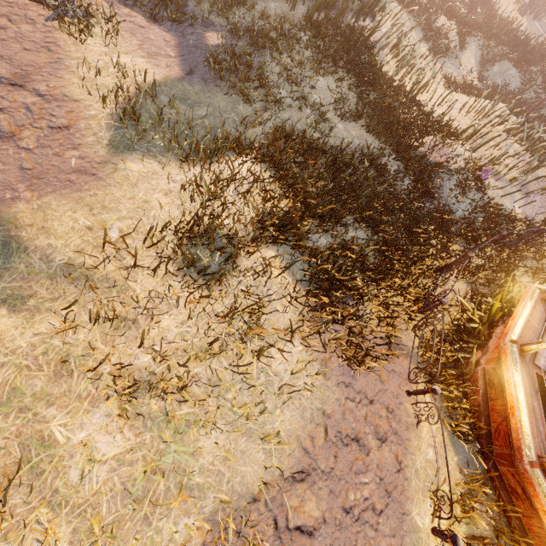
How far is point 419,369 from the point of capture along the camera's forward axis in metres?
5.52

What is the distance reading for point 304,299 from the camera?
4875mm

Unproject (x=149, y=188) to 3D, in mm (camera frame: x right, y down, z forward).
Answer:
(-2097, -1430, 4645)

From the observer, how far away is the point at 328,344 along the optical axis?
4.60m

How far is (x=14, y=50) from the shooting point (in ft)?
17.0

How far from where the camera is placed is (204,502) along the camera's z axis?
3074 mm

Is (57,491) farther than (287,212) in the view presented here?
No

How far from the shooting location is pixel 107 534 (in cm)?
270

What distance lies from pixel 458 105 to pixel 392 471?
48.4 feet

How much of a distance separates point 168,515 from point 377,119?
456 inches

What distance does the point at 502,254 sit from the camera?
372 inches

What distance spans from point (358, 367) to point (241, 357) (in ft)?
7.13

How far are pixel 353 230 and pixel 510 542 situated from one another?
20.6ft

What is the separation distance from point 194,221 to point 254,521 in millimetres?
4102

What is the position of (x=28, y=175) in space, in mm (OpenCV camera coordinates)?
(-3697, -1477, 4129)

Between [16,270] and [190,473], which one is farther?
[16,270]

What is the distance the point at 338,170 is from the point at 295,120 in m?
1.77

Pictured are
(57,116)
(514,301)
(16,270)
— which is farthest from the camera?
(514,301)

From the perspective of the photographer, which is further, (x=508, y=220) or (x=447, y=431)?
(x=508, y=220)

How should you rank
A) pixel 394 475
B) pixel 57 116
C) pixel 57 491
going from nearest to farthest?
pixel 57 491, pixel 394 475, pixel 57 116

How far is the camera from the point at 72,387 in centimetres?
312

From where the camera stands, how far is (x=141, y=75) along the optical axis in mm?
5754

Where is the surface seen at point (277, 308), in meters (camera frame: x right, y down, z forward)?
(0.08, 0.59, 4.52)
